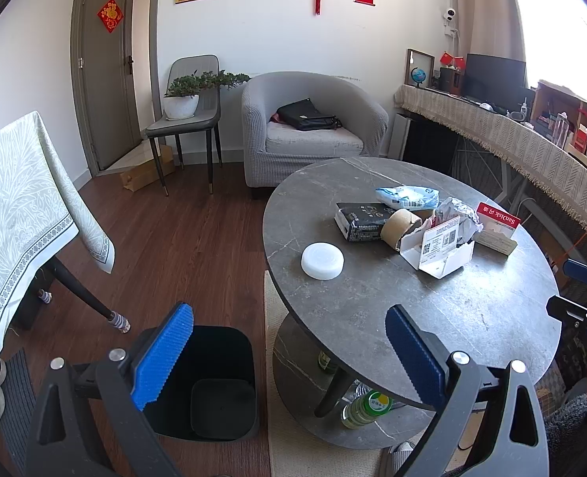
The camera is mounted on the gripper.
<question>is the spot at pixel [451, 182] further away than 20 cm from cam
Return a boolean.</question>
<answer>True</answer>
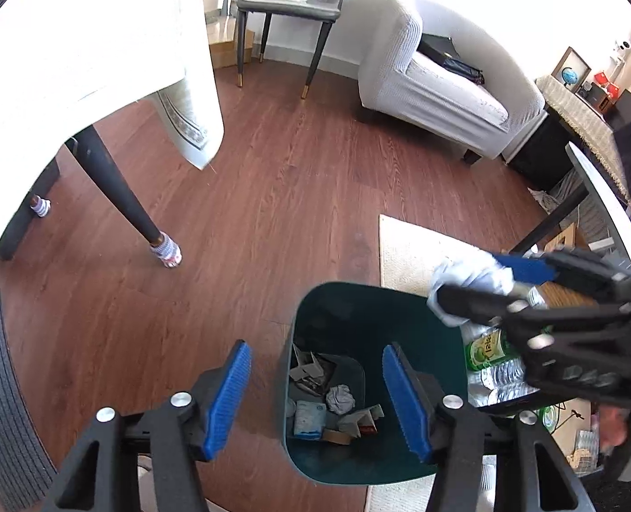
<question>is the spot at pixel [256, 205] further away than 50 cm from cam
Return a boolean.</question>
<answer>True</answer>
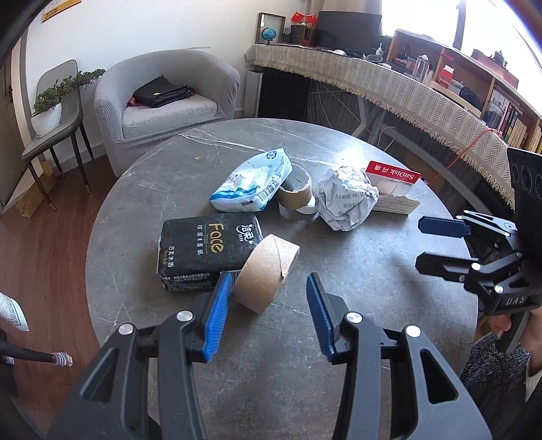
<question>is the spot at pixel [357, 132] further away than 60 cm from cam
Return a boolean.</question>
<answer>True</answer>
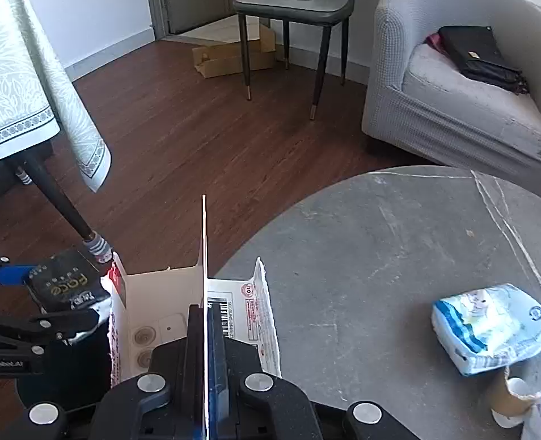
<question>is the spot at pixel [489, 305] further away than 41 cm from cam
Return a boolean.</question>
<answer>False</answer>
